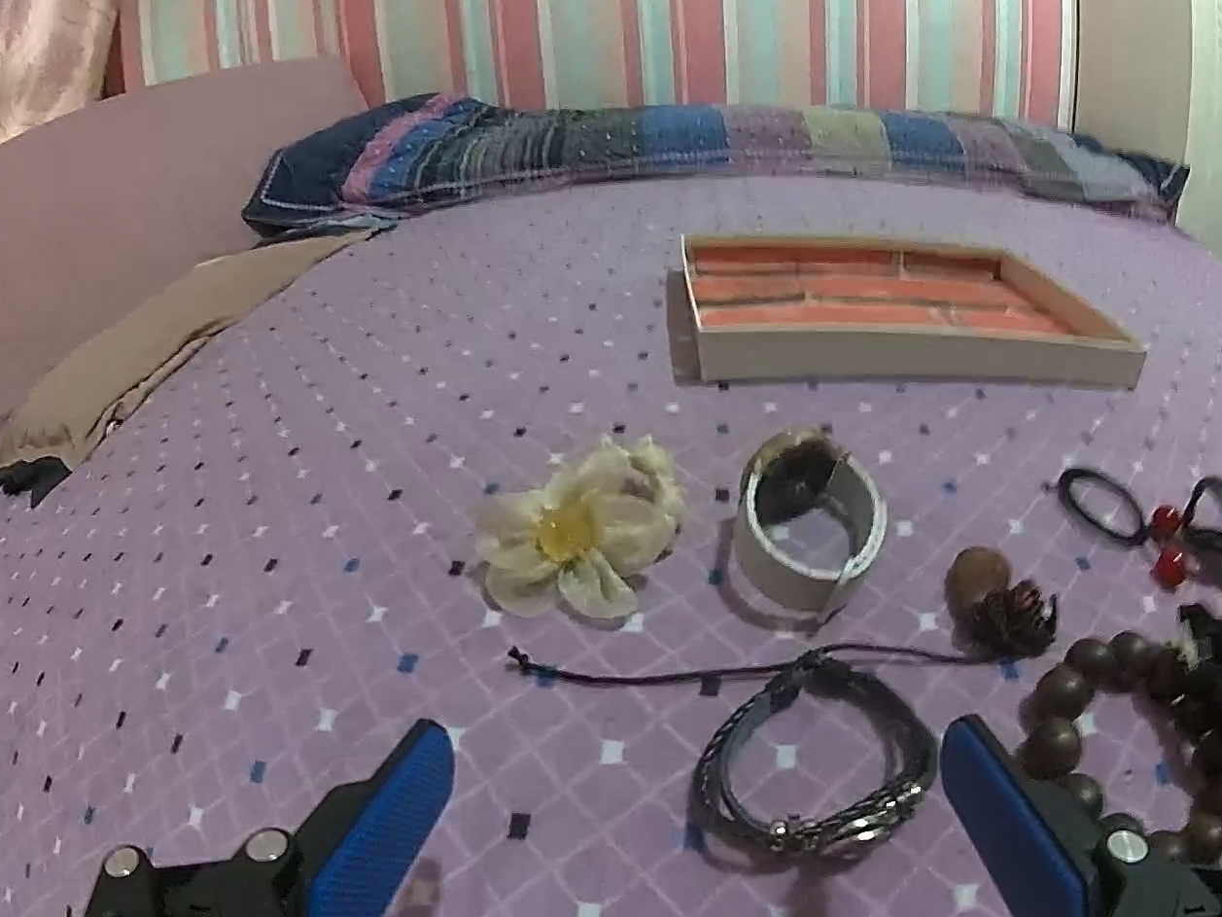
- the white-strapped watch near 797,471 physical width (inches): 2.3
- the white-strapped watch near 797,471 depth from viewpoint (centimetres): 23.8
